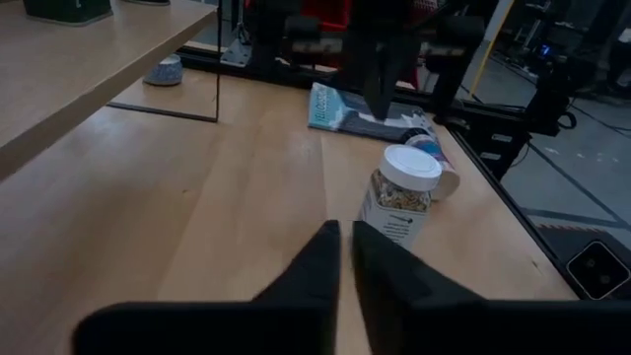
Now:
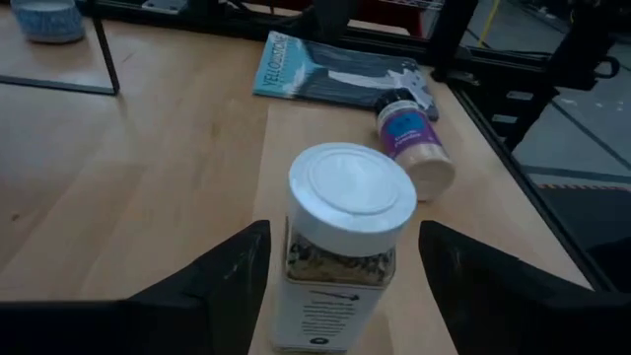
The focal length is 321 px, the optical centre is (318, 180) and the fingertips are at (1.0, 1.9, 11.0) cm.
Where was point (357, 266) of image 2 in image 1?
[414, 200]
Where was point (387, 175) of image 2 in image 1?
[428, 160]
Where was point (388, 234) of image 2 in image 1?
[431, 179]
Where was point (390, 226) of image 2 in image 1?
[431, 176]
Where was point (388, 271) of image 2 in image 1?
[427, 206]
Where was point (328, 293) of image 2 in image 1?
[397, 217]
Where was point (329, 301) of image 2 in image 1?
[397, 223]
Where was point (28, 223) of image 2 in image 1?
[193, 195]
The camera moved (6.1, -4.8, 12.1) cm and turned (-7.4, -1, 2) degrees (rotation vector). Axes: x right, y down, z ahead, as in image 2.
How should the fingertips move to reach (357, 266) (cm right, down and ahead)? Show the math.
Same point in image 1: (414, 200)
Lens distortion: small
Corrected for the turn = (414, 200) rotated by (7.4, 1, -2) degrees = (420, 155)
Parallax in y = 155 − 266 = -111 px
Pixels from centre = 155 − 180 = -25 px
Depth = (focal length × move down − pixels from centre × move ahead) / parallax = (321 × (-4.8) − (-25) × 12.1) / (-111) = (-1540.8 − (-302.5)) / (-111) = -1238.3 / (-111) = 11.2 cm
Right of the camera = (x − centre x) × depth / focal length = (357 − 318) × 11.2 / 321 = 1.4 cm
Down from the camera = (y − centre y) × depth / focal length = (266 − 180) × 11.2 / 321 = 3.0 cm
Offset = (right, down, depth) − fingertips = (1.4, 3.0, 11.2) − (1.0, 1.9, 11.0) = (0.4, 1.1, 0.2) cm
Between the fingers? maybe
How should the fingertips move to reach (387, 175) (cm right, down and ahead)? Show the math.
Same point in image 1: (428, 160)
Lens distortion: small
Corrected for the turn = (428, 160) rotated by (7.4, 1, -2) degrees = (435, 113)
Parallax in y = 113 − 175 = -62 px
Pixels from centre = 113 − 180 = -67 px
Depth = (focal length × move down − pixels from centre × move ahead) / parallax = (321 × (-4.8) − (-67) × 12.1) / (-62) = (-1540.8 − (-810.7)) / (-62) = -730.1 / (-62) = 11.8 cm
Right of the camera = (x − centre x) × depth / focal length = (387 − 318) × 11.8 / 321 = 2.5 cm
Down from the camera = (y − centre y) × depth / focal length = (175 − 180) × 11.8 / 321 = -0.2 cm
Offset = (right, down, depth) − fingertips = (2.5, -0.2, 11.8) − (1.0, 1.9, 11.0) = (1.5, -2.1, 0.8) cm
Between the fingers? no
